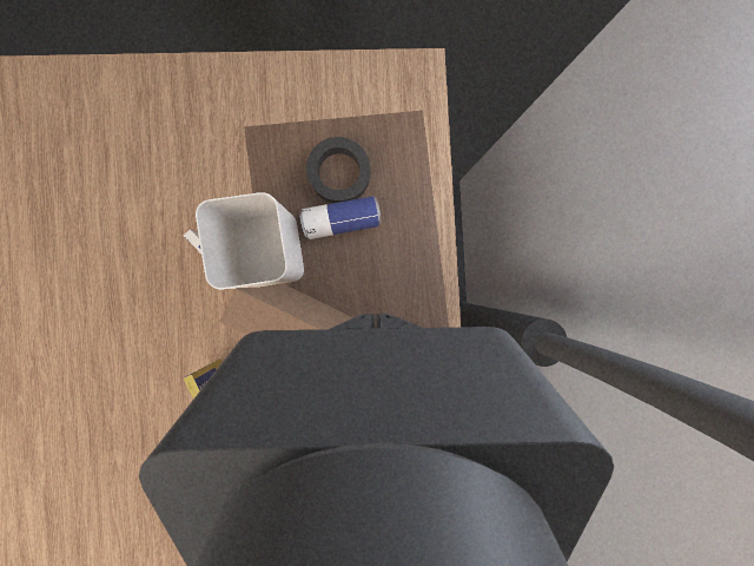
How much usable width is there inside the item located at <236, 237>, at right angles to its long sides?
Approx. 0.112 metres
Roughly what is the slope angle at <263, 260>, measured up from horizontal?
Approx. 0 deg
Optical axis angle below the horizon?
Approx. 87 deg
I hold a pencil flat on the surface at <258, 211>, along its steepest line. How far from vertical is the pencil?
Approx. 2 deg
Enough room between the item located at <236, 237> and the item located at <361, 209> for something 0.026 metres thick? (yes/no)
No
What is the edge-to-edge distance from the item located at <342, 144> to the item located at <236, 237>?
Approx. 0.060 metres
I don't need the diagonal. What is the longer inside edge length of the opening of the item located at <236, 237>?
Approx. 0.125 metres
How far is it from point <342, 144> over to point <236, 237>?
Approx. 0.255 metres
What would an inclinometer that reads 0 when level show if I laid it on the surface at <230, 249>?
Approx. 90 deg
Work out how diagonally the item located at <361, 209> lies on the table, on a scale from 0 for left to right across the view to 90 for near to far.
Approx. 11 deg
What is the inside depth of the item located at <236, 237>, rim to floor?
Approx. 0.108 metres
